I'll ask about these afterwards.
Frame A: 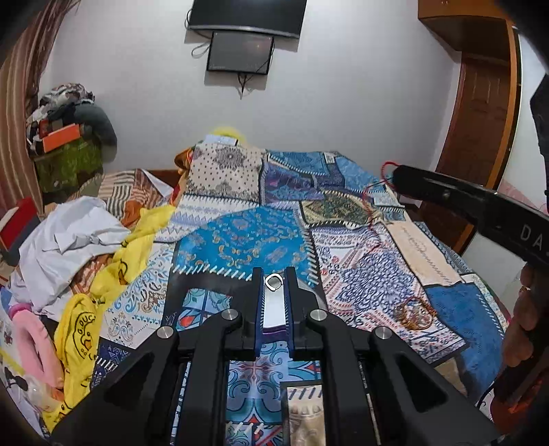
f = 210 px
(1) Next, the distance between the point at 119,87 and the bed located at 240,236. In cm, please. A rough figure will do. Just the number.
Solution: 156
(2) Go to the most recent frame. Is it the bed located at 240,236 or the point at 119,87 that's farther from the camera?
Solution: point at 119,87
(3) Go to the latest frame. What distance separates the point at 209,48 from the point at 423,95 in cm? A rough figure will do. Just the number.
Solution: 184
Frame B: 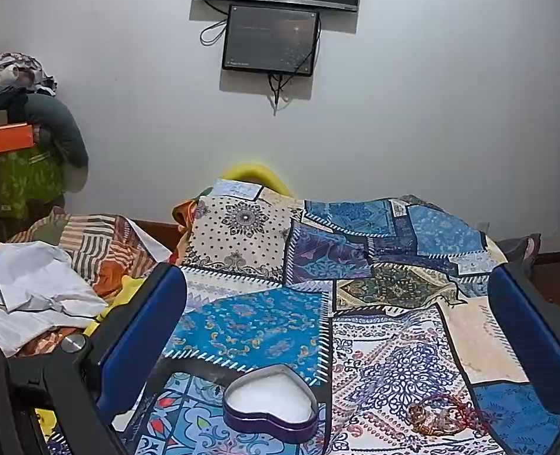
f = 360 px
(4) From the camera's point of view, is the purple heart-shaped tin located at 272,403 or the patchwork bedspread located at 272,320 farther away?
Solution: patchwork bedspread
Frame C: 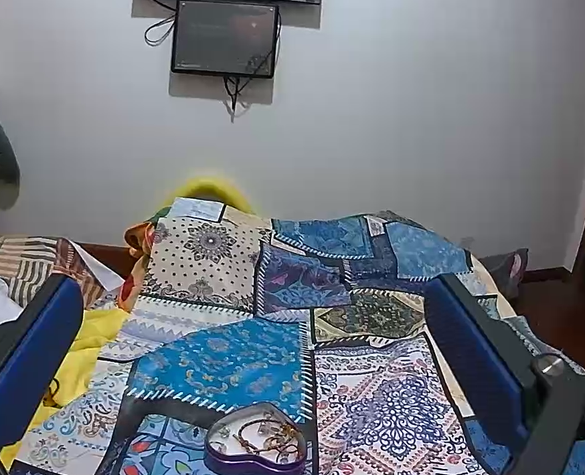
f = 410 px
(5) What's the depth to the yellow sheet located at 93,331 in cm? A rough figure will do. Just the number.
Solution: 65
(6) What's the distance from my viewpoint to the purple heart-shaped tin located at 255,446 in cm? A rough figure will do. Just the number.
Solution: 39
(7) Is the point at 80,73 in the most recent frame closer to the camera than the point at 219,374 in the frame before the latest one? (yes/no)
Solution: no
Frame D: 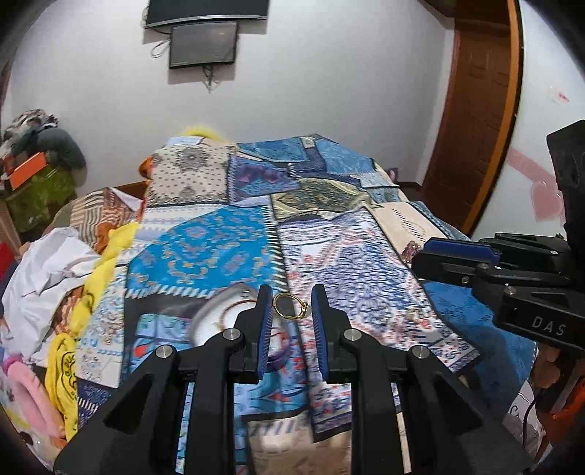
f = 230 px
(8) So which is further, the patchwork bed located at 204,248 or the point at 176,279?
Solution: patchwork bed located at 204,248
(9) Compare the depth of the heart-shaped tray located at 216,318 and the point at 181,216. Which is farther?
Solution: point at 181,216
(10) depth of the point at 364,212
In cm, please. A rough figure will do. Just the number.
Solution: 38
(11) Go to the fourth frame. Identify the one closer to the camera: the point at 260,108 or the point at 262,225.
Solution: point at 262,225
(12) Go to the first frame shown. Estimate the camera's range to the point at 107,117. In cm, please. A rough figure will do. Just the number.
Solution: 98
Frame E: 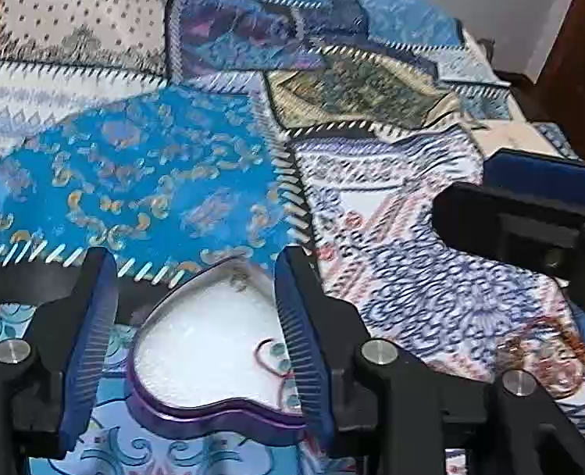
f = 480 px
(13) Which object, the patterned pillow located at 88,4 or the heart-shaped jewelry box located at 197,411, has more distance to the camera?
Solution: patterned pillow
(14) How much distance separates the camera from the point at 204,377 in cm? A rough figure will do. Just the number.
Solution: 22
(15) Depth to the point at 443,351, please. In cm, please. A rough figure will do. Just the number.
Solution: 24
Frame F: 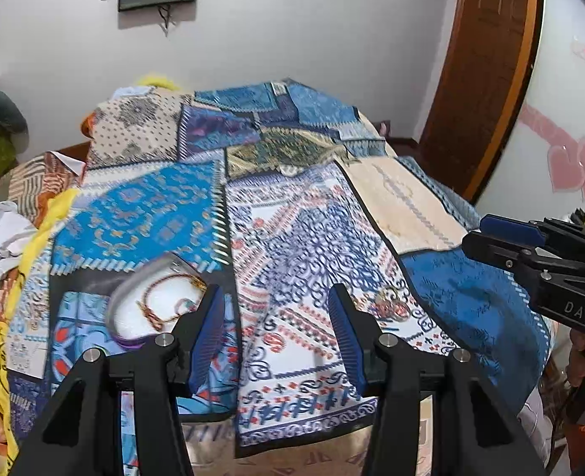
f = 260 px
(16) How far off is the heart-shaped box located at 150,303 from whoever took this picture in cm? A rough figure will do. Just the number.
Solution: 19
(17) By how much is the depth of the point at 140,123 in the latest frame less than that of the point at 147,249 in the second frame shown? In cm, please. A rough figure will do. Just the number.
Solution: 64
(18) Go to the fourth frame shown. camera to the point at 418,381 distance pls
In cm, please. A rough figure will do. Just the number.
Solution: 5
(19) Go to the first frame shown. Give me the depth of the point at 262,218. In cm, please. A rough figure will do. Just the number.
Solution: 45
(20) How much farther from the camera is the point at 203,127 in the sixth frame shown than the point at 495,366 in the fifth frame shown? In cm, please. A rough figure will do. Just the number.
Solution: 32
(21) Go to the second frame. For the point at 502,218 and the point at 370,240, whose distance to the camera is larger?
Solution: point at 502,218
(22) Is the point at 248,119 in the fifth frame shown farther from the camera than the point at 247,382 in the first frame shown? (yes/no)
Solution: yes
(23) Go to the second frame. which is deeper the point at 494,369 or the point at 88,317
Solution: point at 88,317
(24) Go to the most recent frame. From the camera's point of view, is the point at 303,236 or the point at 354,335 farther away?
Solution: point at 303,236
